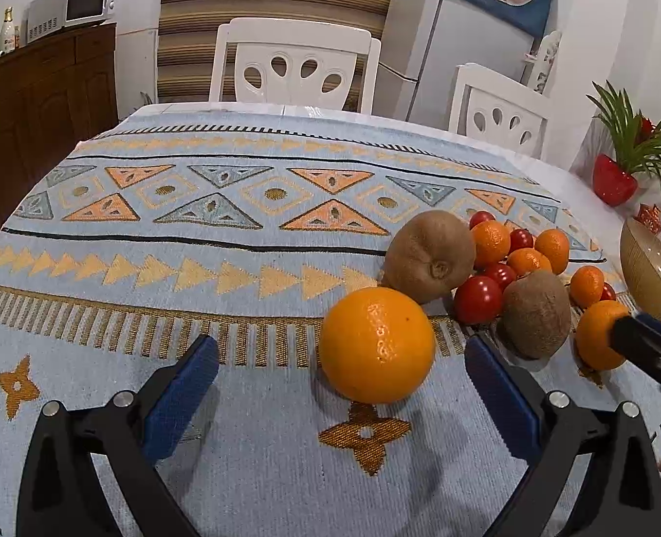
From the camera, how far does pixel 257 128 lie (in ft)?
1.106

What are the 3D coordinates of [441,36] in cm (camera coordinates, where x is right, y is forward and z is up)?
(40.9, 81.3, 86.1)

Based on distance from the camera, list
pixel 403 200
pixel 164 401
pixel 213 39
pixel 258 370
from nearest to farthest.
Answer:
pixel 164 401
pixel 258 370
pixel 403 200
pixel 213 39

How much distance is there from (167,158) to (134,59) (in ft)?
5.617

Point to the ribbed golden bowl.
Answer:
(655,272)

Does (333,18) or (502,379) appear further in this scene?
(333,18)

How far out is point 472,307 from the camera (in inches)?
6.79

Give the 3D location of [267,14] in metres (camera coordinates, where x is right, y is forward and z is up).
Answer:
(-0.353, 1.155, 1.348)

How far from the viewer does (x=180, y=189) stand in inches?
9.12

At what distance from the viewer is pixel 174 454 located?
10.2 cm

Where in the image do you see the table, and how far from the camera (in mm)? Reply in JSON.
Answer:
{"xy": [252, 486], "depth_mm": 102}

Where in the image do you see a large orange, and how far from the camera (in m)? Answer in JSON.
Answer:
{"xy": [376, 343], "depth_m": 0.116}

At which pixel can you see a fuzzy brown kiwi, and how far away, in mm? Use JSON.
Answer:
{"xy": [430, 258], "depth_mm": 167}

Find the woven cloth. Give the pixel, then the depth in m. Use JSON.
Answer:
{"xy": [145, 232], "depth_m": 0.190}

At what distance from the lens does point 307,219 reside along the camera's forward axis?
0.761 feet

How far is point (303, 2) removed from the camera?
1130mm

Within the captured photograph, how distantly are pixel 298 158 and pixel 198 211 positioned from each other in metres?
0.125

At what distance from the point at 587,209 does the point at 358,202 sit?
55.1 cm

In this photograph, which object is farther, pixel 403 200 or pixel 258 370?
pixel 403 200

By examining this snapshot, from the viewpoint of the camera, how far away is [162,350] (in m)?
0.137

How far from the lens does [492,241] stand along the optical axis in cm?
21.0

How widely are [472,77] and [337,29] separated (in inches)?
13.25
